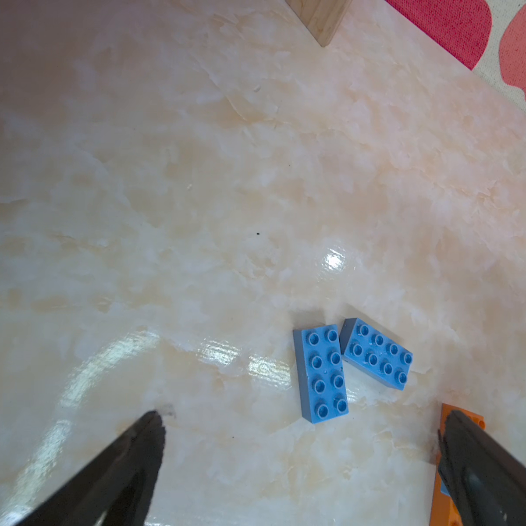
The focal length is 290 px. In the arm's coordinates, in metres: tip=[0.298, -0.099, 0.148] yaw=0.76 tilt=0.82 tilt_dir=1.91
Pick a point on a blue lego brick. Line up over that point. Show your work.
Blue lego brick: pixel (324, 404)
Where the gripper would land: (233, 377)
Offset right in the picture ~ 0.064 m
Offset up in the picture ~ -0.018 m
Picture right, in the arm's axes = (cos(yaw), sin(yaw)) = (cos(0.76), sin(0.76)) = (0.725, 0.689)
Picture up, in the arm's axes = (-sin(yaw), cos(yaw)) = (-0.689, 0.725)
Move = offset right * picture right + offset up * picture up = 0.064 * (0.725, 0.689) + (-0.018) * (-0.689, 0.725) = (0.059, 0.031) m
New position = tip + move = (0.298, -0.099) + (0.059, 0.031) = (0.357, -0.068) m
Distance to move = sqrt(0.059**2 + 0.031**2) = 0.067 m
Lined up before moving (within 0.02 m)? 0.067 >= 0.02, so no
